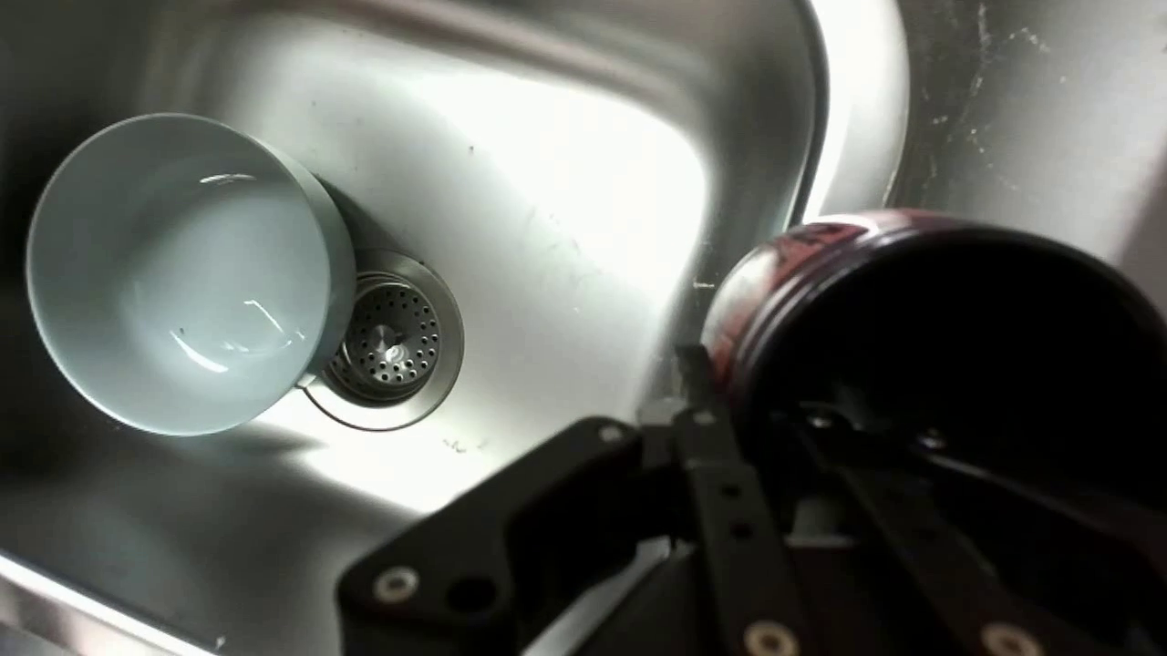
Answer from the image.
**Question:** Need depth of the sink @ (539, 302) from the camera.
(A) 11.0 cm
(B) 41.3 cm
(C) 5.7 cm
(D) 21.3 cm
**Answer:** B

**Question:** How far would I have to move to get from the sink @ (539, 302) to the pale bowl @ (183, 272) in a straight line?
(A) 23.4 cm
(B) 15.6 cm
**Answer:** A

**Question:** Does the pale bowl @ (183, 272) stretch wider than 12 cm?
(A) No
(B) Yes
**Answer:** B

